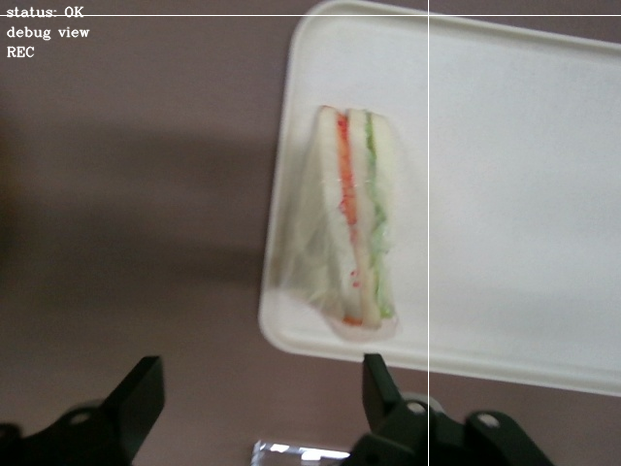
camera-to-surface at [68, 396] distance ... 363 mm
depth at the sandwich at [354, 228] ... 228 mm
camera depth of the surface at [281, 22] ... 255 mm
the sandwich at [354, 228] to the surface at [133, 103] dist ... 187 mm
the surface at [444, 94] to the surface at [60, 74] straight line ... 275 mm
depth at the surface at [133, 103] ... 273 mm
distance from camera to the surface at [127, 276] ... 320 mm
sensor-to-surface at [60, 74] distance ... 267 mm
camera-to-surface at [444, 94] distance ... 267 mm
